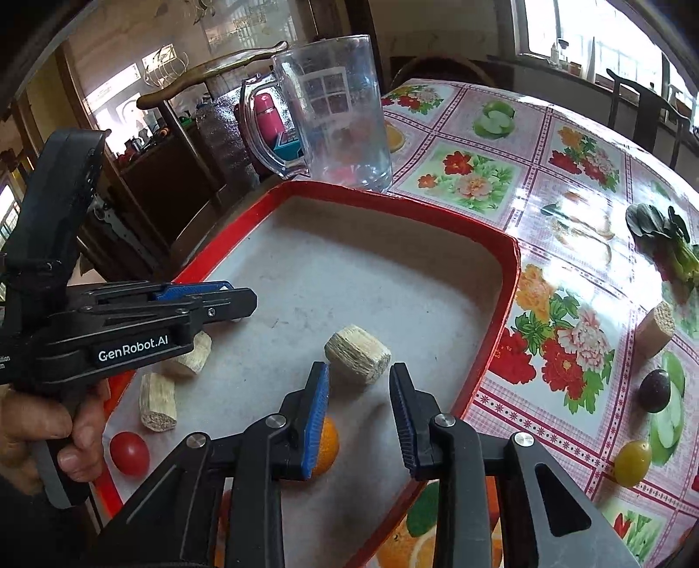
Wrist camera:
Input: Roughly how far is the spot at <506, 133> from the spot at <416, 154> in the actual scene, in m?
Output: roughly 0.117m
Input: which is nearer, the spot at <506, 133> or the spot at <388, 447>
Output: The spot at <388, 447> sits closer.
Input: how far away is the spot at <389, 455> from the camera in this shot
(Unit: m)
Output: I'd estimate 0.114m.
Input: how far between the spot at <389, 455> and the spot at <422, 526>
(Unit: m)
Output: The distance is about 0.042m.
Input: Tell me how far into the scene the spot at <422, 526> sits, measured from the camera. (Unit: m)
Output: Approximately 0.090m.
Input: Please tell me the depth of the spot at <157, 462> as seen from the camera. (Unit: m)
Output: The spot at <157, 462> sits about 0.121m away.
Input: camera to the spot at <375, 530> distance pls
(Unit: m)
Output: 0.089m, roughly.
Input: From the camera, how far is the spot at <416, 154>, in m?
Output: Depth: 0.263m.
